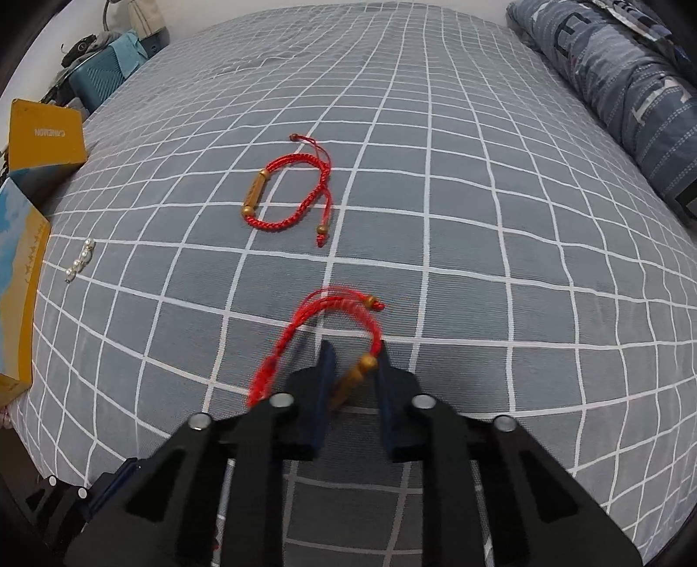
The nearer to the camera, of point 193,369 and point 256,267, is point 193,369.
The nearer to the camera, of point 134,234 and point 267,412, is point 267,412.
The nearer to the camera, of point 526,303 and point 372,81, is point 526,303.
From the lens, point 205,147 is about 0.21 meters away.
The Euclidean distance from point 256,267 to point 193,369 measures 0.06 meters.
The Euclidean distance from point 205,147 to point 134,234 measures 0.11 meters.
